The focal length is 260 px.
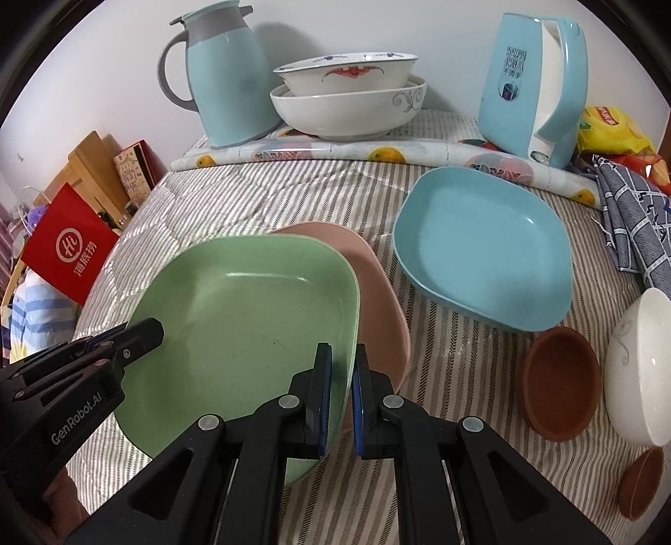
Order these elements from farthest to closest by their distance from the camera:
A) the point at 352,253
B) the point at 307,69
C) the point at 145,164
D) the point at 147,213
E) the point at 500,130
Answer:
the point at 145,164, the point at 147,213, the point at 500,130, the point at 307,69, the point at 352,253

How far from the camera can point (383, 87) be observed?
0.213 meters

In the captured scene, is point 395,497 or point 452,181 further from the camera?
point 452,181

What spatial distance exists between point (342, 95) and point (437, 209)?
0.139 meters

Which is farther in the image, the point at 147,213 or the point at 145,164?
the point at 145,164

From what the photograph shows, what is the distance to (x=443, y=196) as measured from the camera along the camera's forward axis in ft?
0.684

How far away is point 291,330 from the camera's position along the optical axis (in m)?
0.147

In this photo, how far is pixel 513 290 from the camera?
0.163 meters

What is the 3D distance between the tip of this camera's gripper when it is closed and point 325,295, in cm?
4.0

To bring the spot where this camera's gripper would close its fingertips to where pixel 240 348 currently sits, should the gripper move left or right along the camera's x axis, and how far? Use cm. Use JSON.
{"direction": "left", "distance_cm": 6.3}

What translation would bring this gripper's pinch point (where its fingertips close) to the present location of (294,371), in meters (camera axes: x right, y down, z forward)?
(-0.026, 0.010, 0.004)

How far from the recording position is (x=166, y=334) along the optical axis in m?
0.147

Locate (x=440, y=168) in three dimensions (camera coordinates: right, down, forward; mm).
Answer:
(88, -104, 200)

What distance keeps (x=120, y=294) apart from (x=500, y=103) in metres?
0.499

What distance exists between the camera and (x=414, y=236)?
19.0 cm

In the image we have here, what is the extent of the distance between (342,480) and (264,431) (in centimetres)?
9.6

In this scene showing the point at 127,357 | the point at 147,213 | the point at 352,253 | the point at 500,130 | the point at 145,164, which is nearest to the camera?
the point at 127,357

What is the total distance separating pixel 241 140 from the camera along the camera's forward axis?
0.320 metres

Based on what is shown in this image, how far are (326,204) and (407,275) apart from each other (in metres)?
0.120

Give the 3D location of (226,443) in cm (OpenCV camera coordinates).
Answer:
(-3.4, 4.7, 6.1)

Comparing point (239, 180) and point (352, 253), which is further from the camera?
point (239, 180)

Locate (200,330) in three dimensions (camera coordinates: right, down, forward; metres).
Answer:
(-0.096, 0.031, 0.156)

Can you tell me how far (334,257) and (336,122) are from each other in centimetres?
17.6

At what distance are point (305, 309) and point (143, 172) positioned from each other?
0.714m

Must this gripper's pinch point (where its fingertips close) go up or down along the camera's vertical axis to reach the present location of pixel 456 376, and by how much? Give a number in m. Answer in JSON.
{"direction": "down", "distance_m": 0.021}

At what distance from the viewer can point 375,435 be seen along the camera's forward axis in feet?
0.221

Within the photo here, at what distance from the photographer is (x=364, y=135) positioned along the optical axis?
0.250 meters
